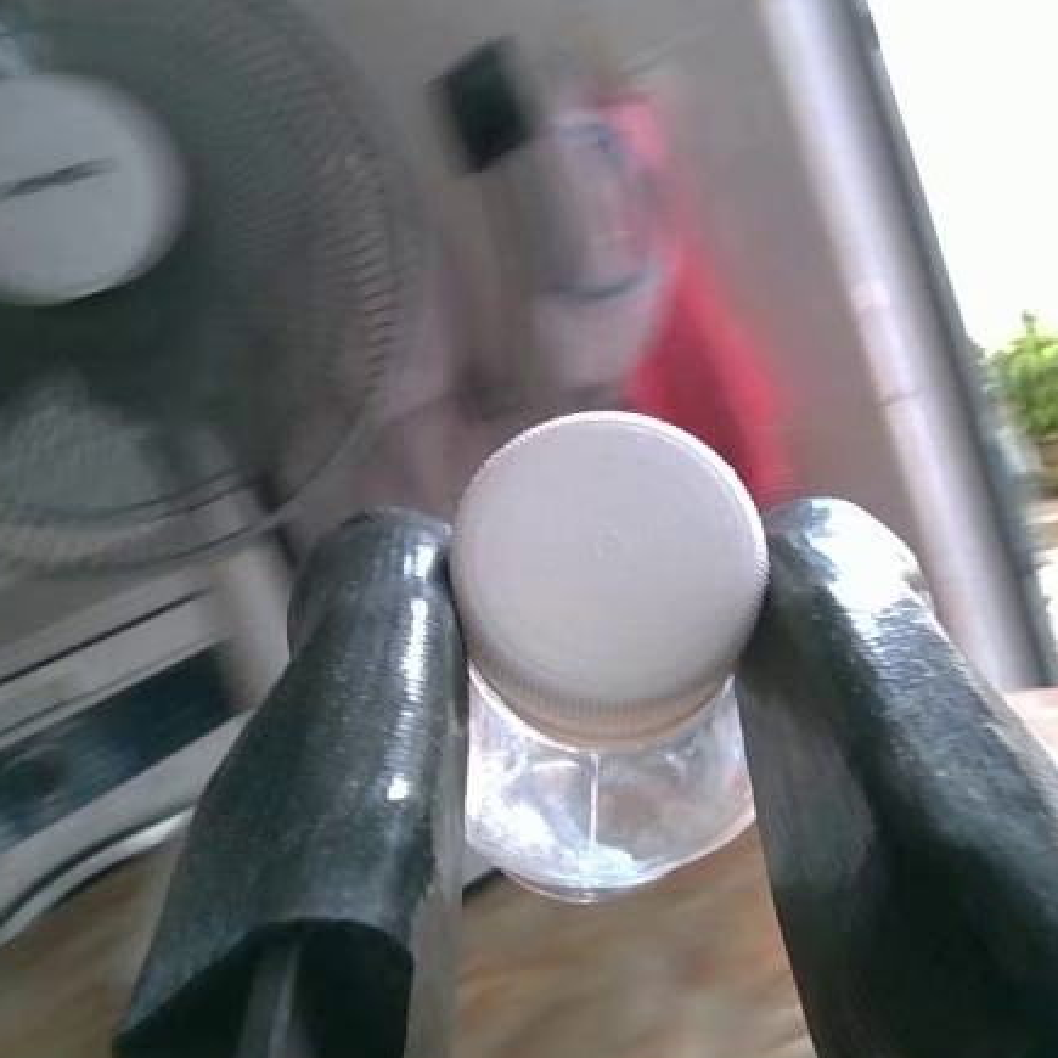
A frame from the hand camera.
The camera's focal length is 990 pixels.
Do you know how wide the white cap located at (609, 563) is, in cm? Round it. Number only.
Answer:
3
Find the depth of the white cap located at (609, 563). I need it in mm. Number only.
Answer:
89
